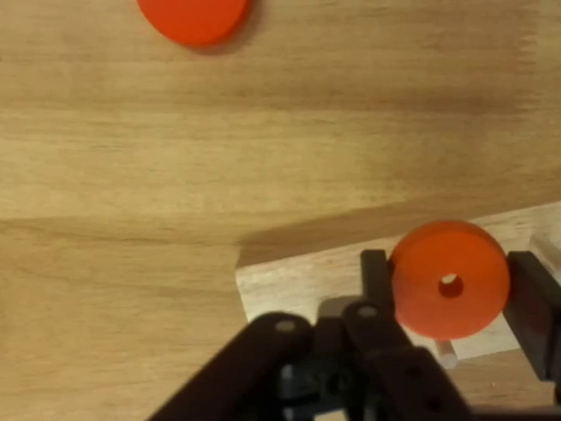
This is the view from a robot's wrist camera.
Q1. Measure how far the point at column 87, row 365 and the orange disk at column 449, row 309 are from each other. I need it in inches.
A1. 5.7

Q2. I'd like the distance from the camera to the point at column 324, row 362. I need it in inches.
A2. 4.6

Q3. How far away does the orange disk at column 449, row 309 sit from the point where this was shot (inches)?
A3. 6.0

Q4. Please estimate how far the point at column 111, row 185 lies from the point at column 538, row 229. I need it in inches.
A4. 5.9

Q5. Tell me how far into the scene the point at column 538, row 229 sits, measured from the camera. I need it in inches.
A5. 7.2

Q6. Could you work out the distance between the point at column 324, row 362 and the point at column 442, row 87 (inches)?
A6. 4.3

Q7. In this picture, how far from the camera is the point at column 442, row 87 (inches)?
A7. 7.2

